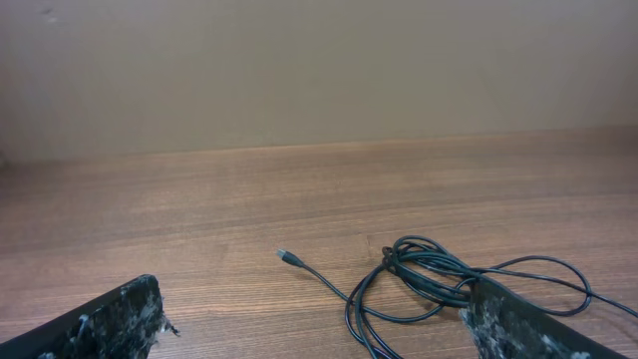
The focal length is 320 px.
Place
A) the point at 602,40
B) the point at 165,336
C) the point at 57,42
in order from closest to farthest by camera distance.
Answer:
the point at 165,336, the point at 57,42, the point at 602,40

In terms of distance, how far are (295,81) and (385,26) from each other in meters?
0.175

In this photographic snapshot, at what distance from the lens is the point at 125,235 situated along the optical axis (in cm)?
39.7

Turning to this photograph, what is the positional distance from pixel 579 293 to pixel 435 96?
0.399 m

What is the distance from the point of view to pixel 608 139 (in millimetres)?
604

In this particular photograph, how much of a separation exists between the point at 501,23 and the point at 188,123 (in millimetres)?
576

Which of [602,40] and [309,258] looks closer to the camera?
[309,258]

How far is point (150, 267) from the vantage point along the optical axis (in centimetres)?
34.8

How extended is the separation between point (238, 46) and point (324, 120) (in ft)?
0.640

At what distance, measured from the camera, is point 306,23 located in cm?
52.6

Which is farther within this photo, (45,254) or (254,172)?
(254,172)

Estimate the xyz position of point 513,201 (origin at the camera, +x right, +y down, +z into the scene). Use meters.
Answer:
(0.263, 0.029, 0.435)

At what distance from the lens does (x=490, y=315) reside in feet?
0.278

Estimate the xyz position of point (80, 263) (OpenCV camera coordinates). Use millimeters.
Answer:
(-267, 93, 357)

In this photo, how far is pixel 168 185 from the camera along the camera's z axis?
19.81 inches

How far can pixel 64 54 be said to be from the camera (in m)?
0.523

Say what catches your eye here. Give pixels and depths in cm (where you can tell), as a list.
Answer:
- cables [430, 279]
- plain beige wall [319, 70]: 56.4 cm

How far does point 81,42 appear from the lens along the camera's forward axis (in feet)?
1.692
